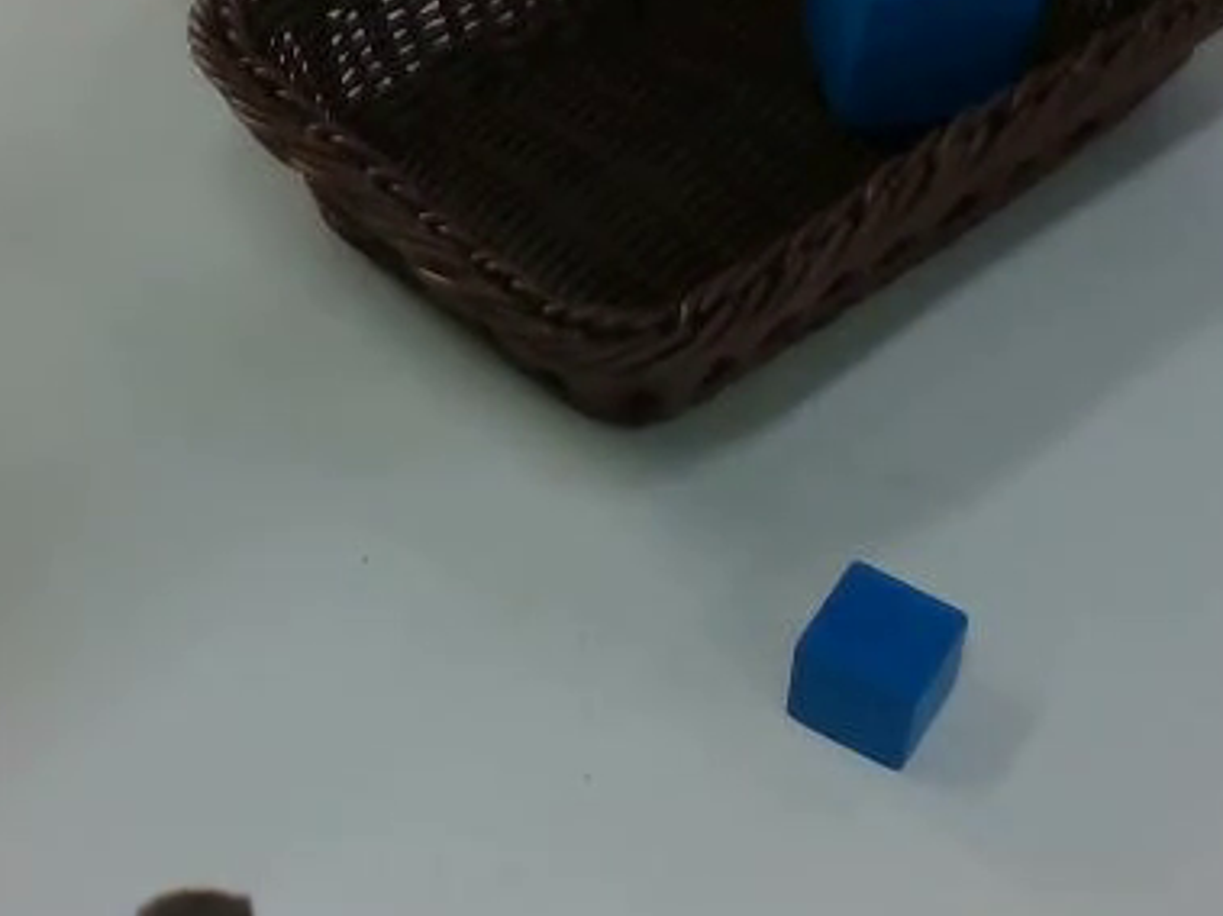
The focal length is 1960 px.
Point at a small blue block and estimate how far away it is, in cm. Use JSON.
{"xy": [876, 656], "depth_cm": 42.9}
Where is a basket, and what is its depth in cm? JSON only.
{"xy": [524, 59], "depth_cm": 60.4}
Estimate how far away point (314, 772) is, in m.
0.46
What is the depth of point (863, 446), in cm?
50.7
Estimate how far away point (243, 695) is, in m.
0.47
